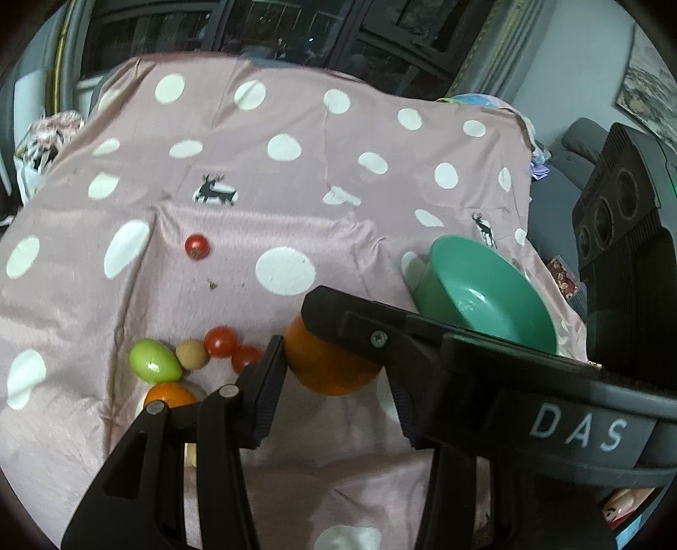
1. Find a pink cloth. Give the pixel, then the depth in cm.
[296, 169], 43.7cm
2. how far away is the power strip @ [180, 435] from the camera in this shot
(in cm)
not visible
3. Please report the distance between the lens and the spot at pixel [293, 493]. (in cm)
11.2
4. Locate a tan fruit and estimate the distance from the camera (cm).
[191, 353], 16.5cm
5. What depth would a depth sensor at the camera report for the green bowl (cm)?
34.3
